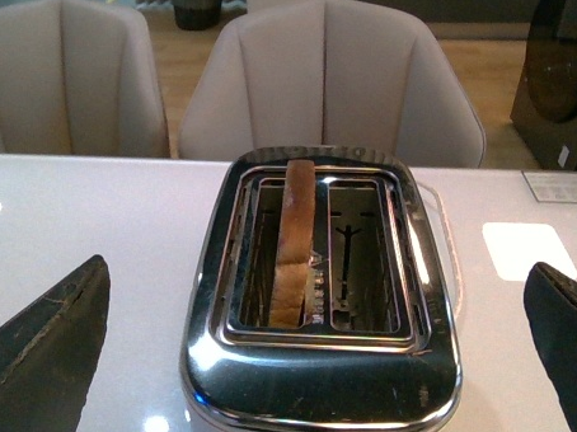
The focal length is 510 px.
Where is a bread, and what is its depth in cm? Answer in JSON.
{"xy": [295, 236], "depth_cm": 28.8}
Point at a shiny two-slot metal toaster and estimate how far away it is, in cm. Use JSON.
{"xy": [357, 383], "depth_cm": 25.0}
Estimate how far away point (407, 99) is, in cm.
86.9
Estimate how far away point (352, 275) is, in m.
0.437
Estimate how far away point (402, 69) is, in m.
0.862
